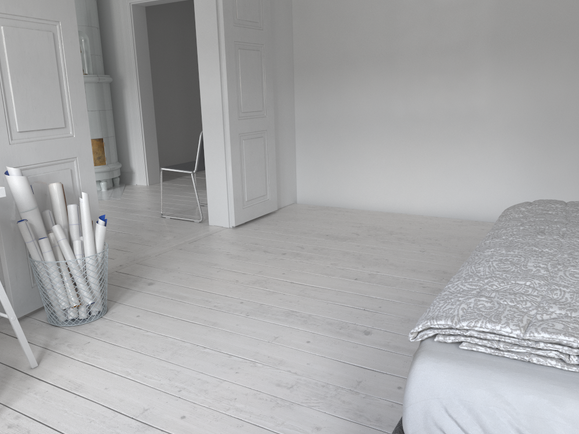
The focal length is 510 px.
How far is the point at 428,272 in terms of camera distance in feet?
10.3

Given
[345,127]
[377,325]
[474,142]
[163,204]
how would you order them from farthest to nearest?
1. [163,204]
2. [345,127]
3. [474,142]
4. [377,325]

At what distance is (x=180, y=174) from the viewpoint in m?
7.29

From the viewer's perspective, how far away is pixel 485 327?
1118mm

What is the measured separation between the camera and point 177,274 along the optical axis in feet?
10.6

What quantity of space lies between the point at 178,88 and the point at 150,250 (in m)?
4.75

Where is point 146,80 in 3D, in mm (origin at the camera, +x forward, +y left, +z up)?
(6250, 1743, 1666)

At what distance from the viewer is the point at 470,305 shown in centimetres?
122

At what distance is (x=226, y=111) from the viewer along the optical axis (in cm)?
404

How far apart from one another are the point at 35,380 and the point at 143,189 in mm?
4331

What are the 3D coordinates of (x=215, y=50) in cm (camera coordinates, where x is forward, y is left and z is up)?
(398, 57, 129)

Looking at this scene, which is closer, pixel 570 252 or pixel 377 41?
pixel 570 252

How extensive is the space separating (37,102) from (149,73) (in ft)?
12.7

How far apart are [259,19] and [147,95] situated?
251cm

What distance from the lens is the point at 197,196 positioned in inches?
176

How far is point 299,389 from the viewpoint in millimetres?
1947

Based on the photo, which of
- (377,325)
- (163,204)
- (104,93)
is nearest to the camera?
(377,325)

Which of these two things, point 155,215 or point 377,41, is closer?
point 377,41

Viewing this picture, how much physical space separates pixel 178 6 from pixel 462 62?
5.08 metres

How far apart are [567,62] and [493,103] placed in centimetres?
57

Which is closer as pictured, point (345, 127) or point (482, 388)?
point (482, 388)

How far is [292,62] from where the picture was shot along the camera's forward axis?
4.91m

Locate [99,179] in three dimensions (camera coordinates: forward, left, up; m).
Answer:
(6.04, 2.23, 0.44)
